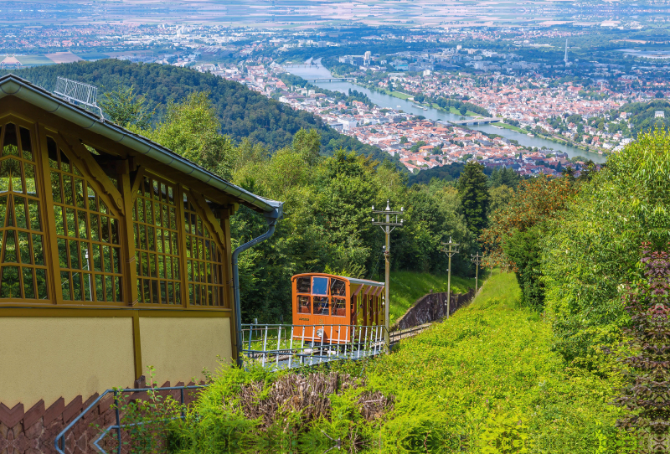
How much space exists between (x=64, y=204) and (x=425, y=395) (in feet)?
20.8

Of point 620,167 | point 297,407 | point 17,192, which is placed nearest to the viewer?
point 17,192

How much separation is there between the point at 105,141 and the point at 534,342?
22512 millimetres

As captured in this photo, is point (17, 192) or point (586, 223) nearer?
point (17, 192)

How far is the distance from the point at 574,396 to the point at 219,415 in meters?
11.0

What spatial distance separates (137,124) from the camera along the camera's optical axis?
1459 inches

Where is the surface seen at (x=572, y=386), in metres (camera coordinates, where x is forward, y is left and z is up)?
(15.62, -6.48, -4.35)

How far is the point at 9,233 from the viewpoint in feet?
31.2

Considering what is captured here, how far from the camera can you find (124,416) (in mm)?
7281

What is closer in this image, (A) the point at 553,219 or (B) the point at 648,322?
(B) the point at 648,322

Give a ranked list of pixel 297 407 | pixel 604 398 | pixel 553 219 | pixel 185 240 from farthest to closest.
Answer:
pixel 553 219 > pixel 604 398 > pixel 185 240 > pixel 297 407

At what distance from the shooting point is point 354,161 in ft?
188

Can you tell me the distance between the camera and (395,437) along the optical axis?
7113 mm

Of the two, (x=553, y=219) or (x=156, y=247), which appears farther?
(x=553, y=219)

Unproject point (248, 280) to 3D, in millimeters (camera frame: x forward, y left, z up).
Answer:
(30375, 4600, -2822)

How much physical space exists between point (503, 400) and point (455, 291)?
52.2 metres

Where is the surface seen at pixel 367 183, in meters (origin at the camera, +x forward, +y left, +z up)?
(54.59, -3.08, 4.19)

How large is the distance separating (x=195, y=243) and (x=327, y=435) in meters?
4.22

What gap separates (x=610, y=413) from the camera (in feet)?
38.9

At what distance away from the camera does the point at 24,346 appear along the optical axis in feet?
20.2

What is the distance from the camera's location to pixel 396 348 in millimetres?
29453

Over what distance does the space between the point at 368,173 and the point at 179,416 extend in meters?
53.6

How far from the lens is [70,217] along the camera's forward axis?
9.63m
